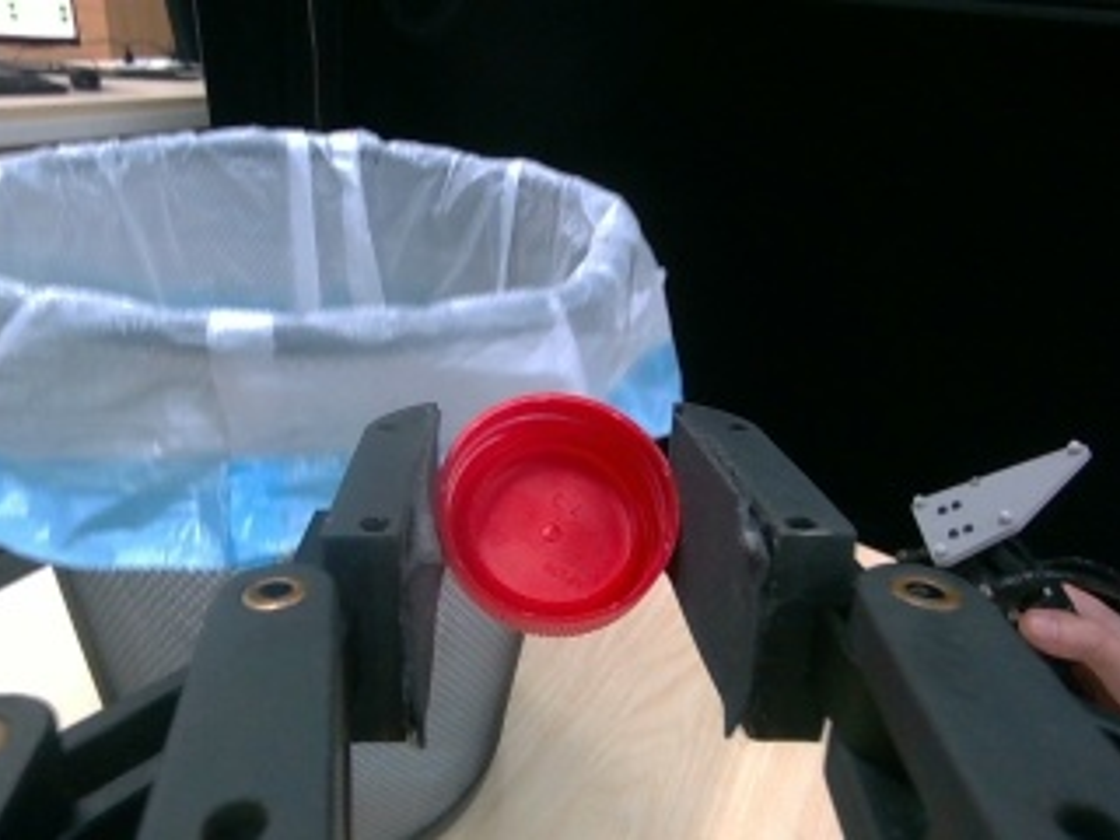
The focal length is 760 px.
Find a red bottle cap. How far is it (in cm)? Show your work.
Position in the image: (558, 495)
Edge pixels: (558, 393), (558, 631)
Apparent size = 631 - 393 = 238 px
Physical size ~ 3.0 cm
Distance from the camera = focal length * physical size / apparent size = 760 * 3.0 / 238 = 9.6 cm
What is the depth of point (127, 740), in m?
0.06
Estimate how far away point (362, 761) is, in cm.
28.9
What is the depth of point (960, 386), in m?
1.11
